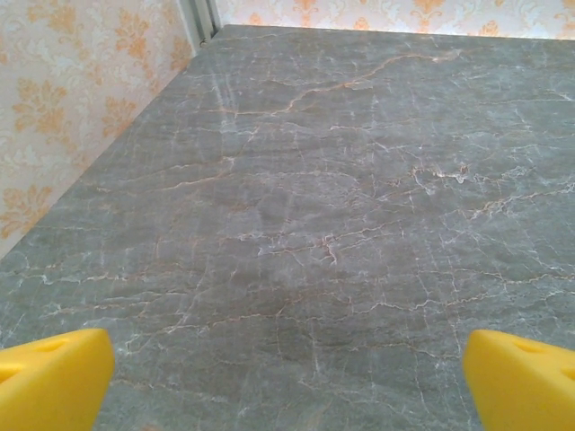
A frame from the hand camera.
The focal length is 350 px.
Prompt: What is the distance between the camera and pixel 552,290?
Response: 0.193 m.

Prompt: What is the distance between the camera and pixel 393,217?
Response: 0.236 m.

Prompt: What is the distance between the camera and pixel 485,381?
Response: 0.085 m.

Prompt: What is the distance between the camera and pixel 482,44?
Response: 0.359 m.

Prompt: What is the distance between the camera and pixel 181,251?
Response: 0.240 m.

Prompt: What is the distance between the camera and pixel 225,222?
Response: 0.251 m.

